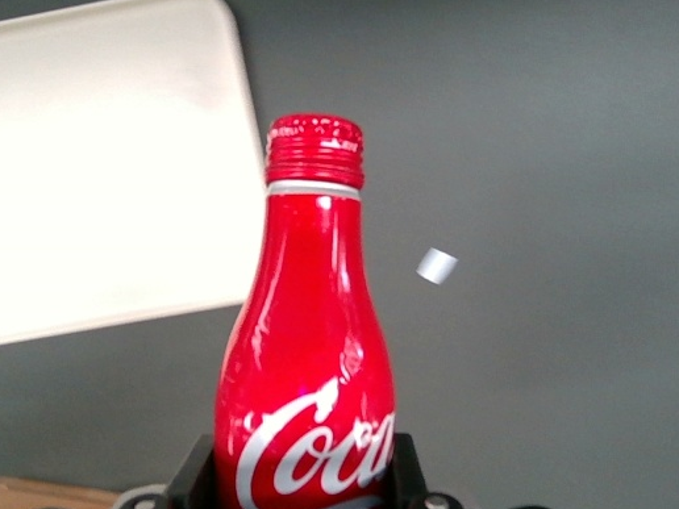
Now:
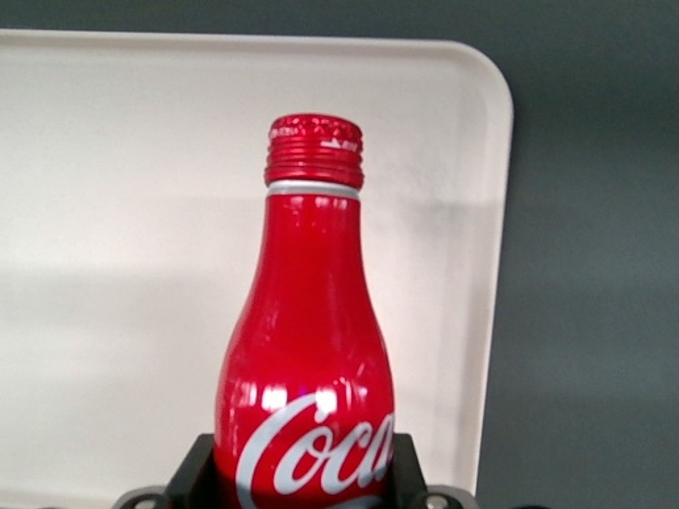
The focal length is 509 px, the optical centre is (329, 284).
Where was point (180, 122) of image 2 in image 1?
[35, 70]
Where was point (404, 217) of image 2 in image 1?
[186, 97]
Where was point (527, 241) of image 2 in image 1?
[262, 93]
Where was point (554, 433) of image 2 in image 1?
hidden
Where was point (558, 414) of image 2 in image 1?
hidden
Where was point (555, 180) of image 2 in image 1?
[267, 52]
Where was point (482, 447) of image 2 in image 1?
hidden
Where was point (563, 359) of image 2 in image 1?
hidden
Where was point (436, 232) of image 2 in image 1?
[207, 101]
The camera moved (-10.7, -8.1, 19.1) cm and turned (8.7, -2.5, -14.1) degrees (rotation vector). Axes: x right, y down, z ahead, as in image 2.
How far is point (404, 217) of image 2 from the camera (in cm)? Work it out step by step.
In image 1: (186, 97)
Lens distortion: small
Corrected for the turn = (186, 97) rotated by (-8.7, 2.5, 14.1) degrees = (253, 157)
Shift in x = 253 - 404 = -151 px
Pixels from centre = 253 - 329 = -76 px
Depth = (focal length * move right - pixels from centre * move ahead) / shift = (509 * (-10.7) - (-76) * 19.1) / (-151) = (-5446.3 - (-1451.6)) / (-151) = -3994.7 / (-151) = 26.5 cm
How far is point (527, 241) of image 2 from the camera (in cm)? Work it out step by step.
In image 1: (262, 93)
Lens distortion: small
Corrected for the turn = (262, 93) rotated by (-8.7, 2.5, 14.1) degrees = (324, 170)
Shift in x = 324 - 527 = -203 px
Pixels from centre = 324 - 329 = -5 px
Depth = (focal length * move right - pixels from centre * move ahead) / shift = (509 * (-10.7) - (-5) * 19.1) / (-203) = (-5446.3 - (-95.5)) / (-203) = -5350.8 / (-203) = 26.4 cm
